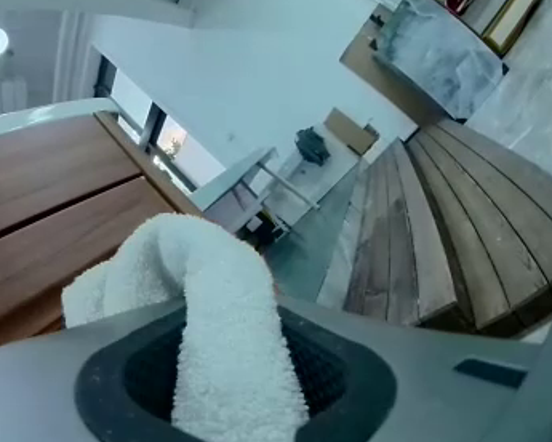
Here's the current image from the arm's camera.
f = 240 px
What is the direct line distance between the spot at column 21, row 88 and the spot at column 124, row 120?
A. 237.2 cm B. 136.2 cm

A

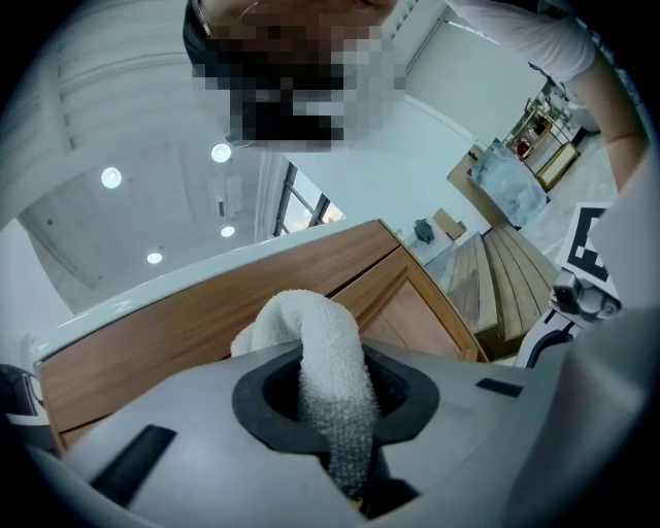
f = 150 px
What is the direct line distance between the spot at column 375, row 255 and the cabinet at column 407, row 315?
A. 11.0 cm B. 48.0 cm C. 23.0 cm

A

